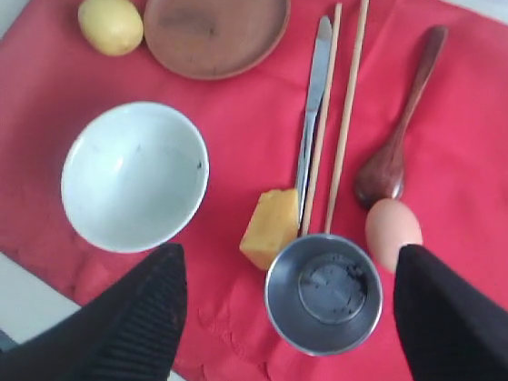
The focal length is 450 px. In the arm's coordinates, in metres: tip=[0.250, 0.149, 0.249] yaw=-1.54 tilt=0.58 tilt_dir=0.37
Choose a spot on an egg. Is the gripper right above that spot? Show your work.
Egg: pixel (393, 227)
Going straight down, the gripper lands at: (347, 252)
Gap right in the image ≈ 0.034 m
Gap up in the image ≈ 0.018 m
Image right, in the arm's axes = (cos(yaw), sin(yaw)) = (cos(-1.54), sin(-1.54)) = (0.031, -1.000)
Image up, in the arm's axes = (-sin(yaw), cos(yaw)) = (1.000, 0.031)
Move = gap right * image right + gap up * image up = 0.034 * (0.031, -1.000) + 0.018 * (1.000, 0.031) = (0.019, -0.033) m
Target = tip + move = (0.250, 0.149) + (0.019, -0.033) = (0.269, 0.116) m
Length of the move = sqrt(0.019^2 + (-0.033)^2) = 0.038 m
Lined up (within 0.02 m)? 0.038 >= 0.02, so no
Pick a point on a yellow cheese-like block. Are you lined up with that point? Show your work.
Yellow cheese-like block: pixel (273, 225)
Going straight down, the gripper lands at: (347, 252)
Gap right in the image ≈ -0.058 m
Gap up in the image ≈ 0.019 m
Image right, in the arm's axes = (cos(yaw), sin(yaw)) = (cos(-1.54), sin(-1.54)) = (0.031, -1.000)
Image up, in the arm's axes = (-sin(yaw), cos(yaw)) = (1.000, 0.031)
Move = gap right * image right + gap up * image up = -0.058 * (0.031, -1.000) + 0.019 * (1.000, 0.031) = (0.017, 0.059) m
Target = tip + move = (0.250, 0.149) + (0.017, 0.059) = (0.267, 0.208) m
Length of the move = sqrt(0.017^2 + 0.059^2) = 0.061 m
Lined up (within 0.02 m)? 0.061 >= 0.02, so no
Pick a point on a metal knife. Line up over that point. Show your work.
Metal knife: pixel (322, 53)
Going straight down, the gripper lands at: (347, 252)
Gap right in the image ≈ -0.025 m
Gap up in the image ≈ 0.181 m
Image right, in the arm's axes = (cos(yaw), sin(yaw)) = (cos(-1.54), sin(-1.54)) = (0.031, -1.000)
Image up, in the arm's axes = (-sin(yaw), cos(yaw)) = (1.000, 0.031)
Move = gap right * image right + gap up * image up = -0.025 * (0.031, -1.000) + 0.181 * (1.000, 0.031) = (0.180, 0.031) m
Target = tip + move = (0.250, 0.149) + (0.180, 0.031) = (0.430, 0.180) m
Length of the move = sqrt(0.180^2 + 0.031^2) = 0.183 m
Lined up to begin with (within 0.02 m)? 0.183 >= 0.02, so no
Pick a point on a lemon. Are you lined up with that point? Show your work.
Lemon: pixel (110, 19)
Going straight down, the gripper lands at: (347, 252)
Gap right in the image ≈ -0.220 m
Gap up in the image ≈ 0.208 m
Image right, in the arm's axes = (cos(yaw), sin(yaw)) = (cos(-1.54), sin(-1.54)) = (0.031, -1.000)
Image up, in the arm's axes = (-sin(yaw), cos(yaw)) = (1.000, 0.031)
Move = gap right * image right + gap up * image up = -0.220 * (0.031, -1.000) + 0.208 * (1.000, 0.031) = (0.201, 0.226) m
Target = tip + move = (0.250, 0.149) + (0.201, 0.226) = (0.451, 0.375) m
Length of the move = sqrt(0.201^2 + 0.226^2) = 0.302 m
Lined up (within 0.02 m)? 0.302 >= 0.02, so no
